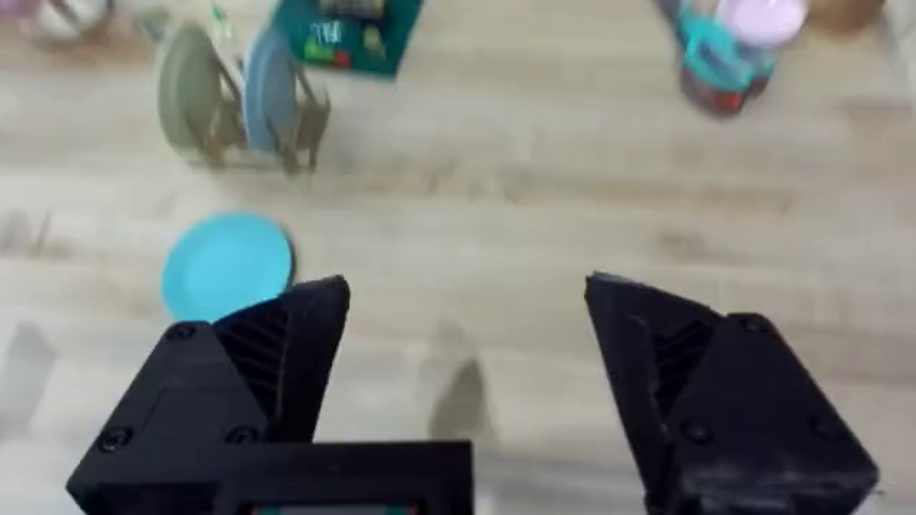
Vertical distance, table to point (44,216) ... 0 inches
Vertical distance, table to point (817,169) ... 0 inches
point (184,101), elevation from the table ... 3 inches
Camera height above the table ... 17 inches
